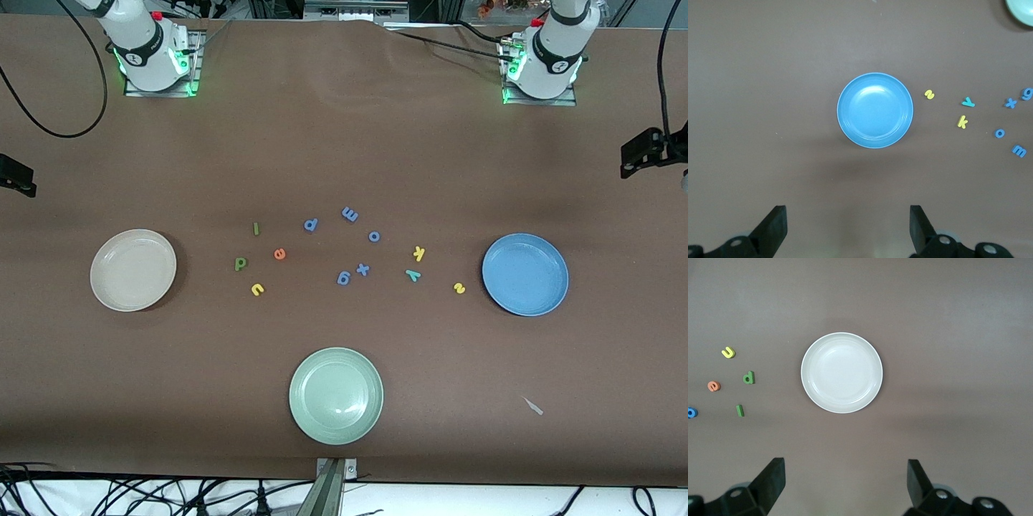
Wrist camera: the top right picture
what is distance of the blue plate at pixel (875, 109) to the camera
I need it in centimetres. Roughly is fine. 55 centimeters
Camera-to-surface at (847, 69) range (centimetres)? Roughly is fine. 54 centimeters
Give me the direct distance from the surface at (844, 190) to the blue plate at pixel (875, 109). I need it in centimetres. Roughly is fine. 25 centimeters
